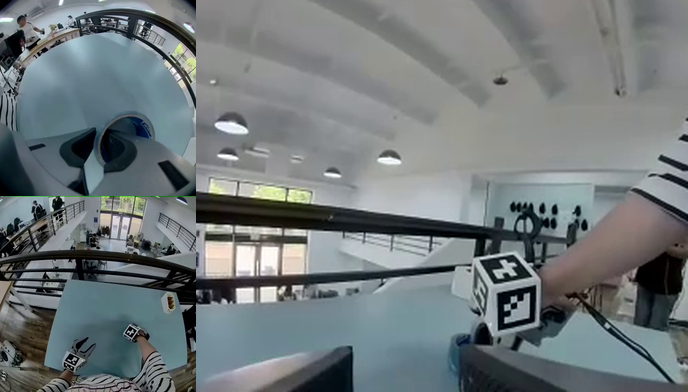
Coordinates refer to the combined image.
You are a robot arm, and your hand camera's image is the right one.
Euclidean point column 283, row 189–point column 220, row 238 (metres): 2.242
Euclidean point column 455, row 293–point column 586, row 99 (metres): 4.903
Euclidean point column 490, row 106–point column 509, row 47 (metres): 1.762
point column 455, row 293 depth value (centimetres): 82.0
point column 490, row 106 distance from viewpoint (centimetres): 531.8
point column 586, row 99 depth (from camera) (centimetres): 425.6
